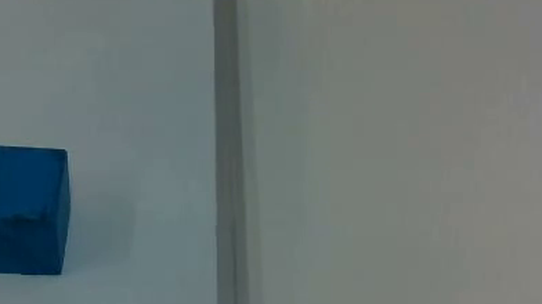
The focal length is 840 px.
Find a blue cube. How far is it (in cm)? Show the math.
Position in the image: (17, 202)
Opposite edges: (12, 272), (19, 148)
Span in the image = sqrt((19 - 12)**2 + (272 - 148)**2) = 124 px
Physical span ~ 6.8 cm
Distance from the camera = focal length * physical span / span in the image = 840 * 6.8 / 124 = 46.1 cm
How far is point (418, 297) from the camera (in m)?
0.46
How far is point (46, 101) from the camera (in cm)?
55.3
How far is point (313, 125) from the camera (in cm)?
54.7
